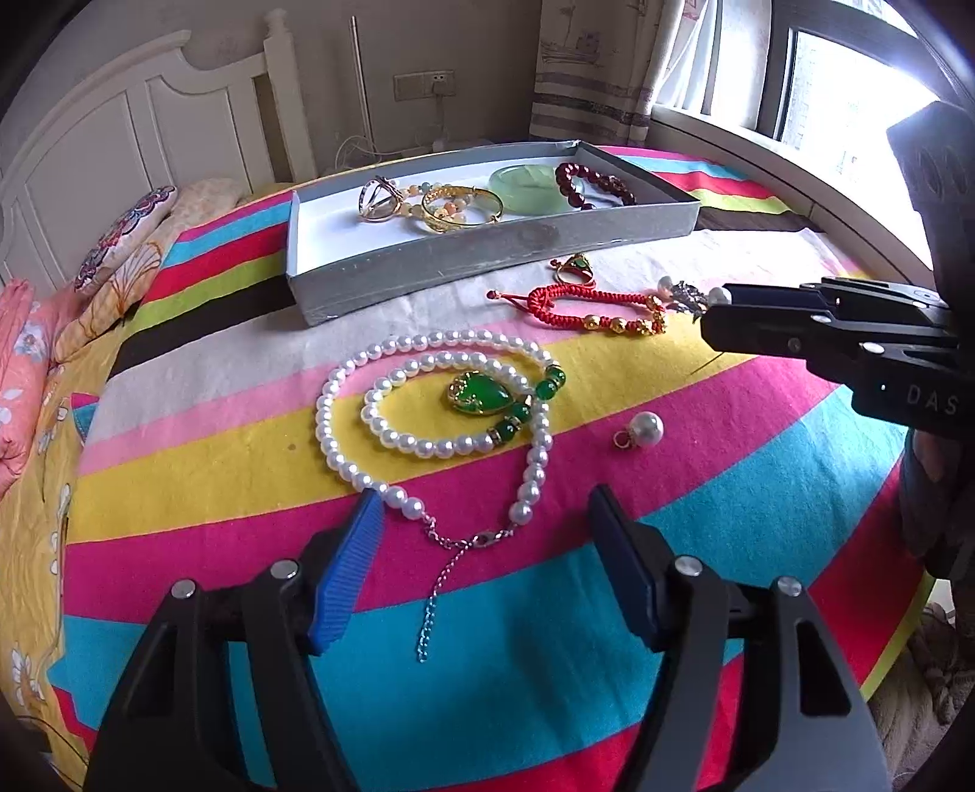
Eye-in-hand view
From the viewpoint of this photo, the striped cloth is 5.1 inches away.
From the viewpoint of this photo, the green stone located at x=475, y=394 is 5.9 inches away.
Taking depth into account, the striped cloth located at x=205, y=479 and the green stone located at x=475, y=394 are 5.1 inches apart.
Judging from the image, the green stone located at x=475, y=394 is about 1.0 inches long.
